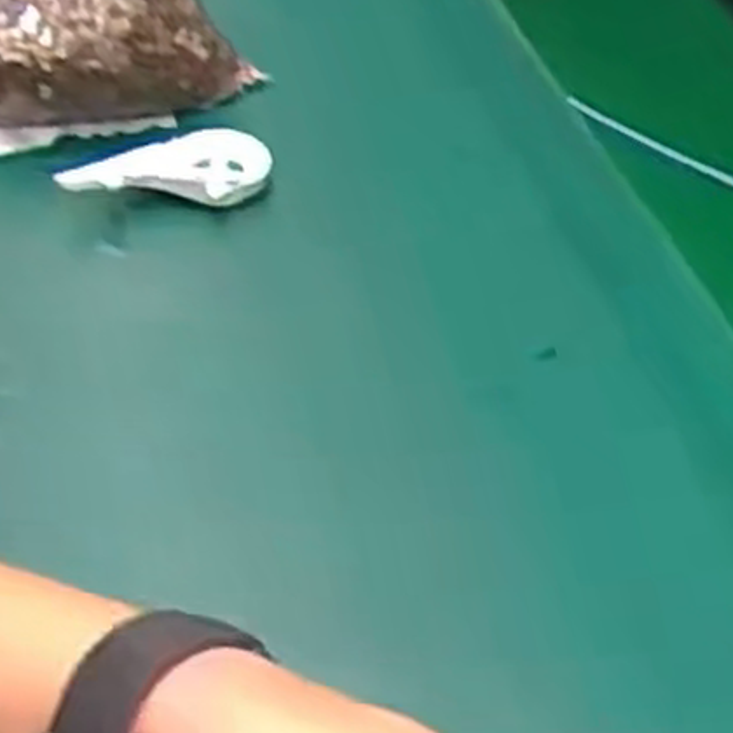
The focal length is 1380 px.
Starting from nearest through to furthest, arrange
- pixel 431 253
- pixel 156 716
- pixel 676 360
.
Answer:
pixel 156 716 < pixel 676 360 < pixel 431 253

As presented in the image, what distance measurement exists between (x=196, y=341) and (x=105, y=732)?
305mm

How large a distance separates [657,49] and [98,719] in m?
1.06

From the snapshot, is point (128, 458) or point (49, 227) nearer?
point (128, 458)

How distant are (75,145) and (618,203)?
0.27 meters

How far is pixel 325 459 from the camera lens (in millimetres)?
568

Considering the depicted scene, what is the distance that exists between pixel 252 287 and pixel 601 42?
2.357 ft

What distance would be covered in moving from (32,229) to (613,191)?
0.27 metres

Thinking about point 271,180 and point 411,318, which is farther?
point 271,180

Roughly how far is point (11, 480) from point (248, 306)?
12.9 centimetres

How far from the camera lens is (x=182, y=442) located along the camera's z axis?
1.880 feet

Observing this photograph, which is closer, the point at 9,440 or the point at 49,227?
the point at 9,440

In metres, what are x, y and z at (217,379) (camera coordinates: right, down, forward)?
(-0.064, 0.006, 0.598)

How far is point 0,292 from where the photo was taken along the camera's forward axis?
0.62m

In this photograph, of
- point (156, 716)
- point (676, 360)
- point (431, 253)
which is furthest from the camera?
point (431, 253)

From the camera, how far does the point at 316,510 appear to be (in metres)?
0.56

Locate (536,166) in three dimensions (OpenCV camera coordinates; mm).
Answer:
(82, -96, 657)

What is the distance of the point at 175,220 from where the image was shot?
650 millimetres

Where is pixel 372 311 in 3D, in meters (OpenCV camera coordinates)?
(0.003, -0.024, 0.608)

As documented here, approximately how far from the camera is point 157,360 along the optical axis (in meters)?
0.60

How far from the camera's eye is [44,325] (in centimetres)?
60.7

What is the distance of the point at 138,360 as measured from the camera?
0.60m

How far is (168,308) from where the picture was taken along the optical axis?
61.9 cm
